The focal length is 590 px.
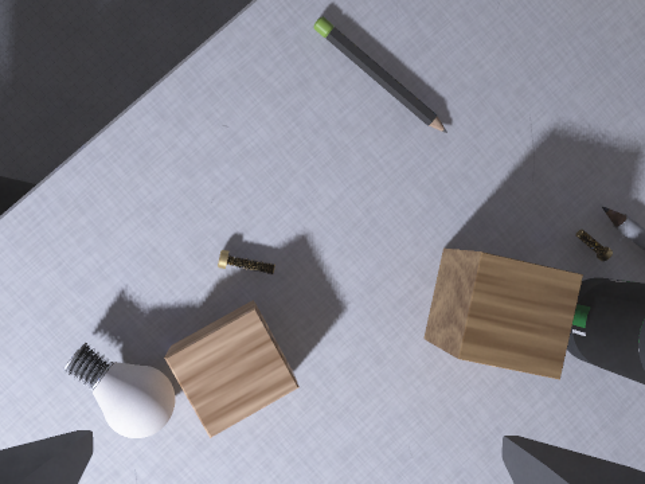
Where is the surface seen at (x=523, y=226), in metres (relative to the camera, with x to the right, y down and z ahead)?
(0.107, -0.008, 0.319)

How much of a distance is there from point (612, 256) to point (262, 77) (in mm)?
210

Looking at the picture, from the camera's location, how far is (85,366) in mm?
265

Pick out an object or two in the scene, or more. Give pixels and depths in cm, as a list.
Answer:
- pencil (378,73): 29.8 cm
- bulb (125,393): 26.0 cm
- bolt (243,264): 29.0 cm
- block (231,369): 26.8 cm

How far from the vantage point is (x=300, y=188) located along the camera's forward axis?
30.1 centimetres

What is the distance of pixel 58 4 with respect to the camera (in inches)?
40.90

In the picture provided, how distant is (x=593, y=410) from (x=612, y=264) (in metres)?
0.080

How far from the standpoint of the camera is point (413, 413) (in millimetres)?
312

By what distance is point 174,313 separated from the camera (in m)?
0.292

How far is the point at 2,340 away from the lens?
0.920ft

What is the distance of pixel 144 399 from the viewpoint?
26.0cm

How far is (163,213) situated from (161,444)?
4.60 inches

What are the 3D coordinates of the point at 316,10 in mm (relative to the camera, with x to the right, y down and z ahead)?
(-3, -118, 300)

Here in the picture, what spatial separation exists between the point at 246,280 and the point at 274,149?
68 mm

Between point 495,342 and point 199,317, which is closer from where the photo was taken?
point 495,342

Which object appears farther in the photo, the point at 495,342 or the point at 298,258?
the point at 298,258

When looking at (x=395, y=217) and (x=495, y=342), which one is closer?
(x=495, y=342)

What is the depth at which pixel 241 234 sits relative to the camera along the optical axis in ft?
0.973
